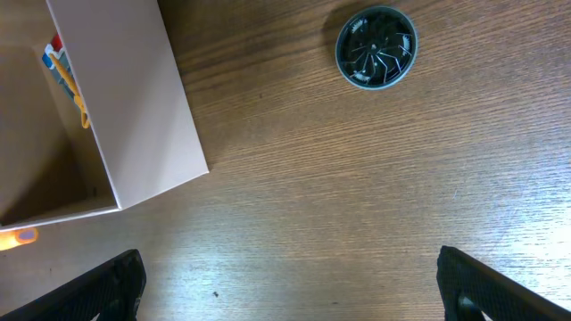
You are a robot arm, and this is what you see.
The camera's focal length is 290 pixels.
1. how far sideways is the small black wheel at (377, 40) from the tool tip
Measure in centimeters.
Right 6.1 centimeters
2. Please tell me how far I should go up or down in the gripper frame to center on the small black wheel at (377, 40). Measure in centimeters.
Up 6.4 centimeters
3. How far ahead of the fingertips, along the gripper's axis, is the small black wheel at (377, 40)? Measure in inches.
5.1 inches
